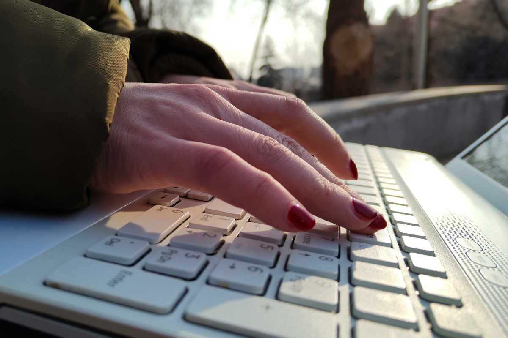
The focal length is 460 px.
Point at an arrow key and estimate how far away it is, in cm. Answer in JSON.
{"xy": [240, 276], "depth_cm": 11.7}
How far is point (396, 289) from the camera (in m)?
0.119
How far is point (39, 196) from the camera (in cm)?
14.2
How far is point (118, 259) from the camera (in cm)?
12.1
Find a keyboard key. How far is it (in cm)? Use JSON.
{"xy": [118, 284], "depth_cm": 11.0}
